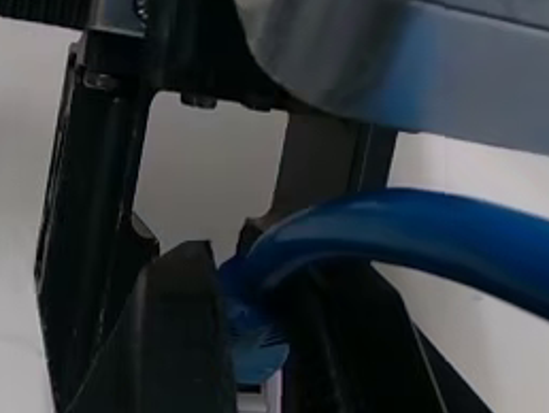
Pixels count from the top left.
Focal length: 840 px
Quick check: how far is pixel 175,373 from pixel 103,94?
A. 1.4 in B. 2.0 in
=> B
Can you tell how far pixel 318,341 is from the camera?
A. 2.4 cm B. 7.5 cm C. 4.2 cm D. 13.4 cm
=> B
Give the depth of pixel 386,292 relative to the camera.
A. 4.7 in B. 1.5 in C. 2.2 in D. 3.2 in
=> D
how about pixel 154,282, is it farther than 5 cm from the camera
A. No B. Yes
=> B
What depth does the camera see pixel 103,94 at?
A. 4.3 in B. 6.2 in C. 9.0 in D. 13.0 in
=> A
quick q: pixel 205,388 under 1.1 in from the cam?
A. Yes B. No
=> B
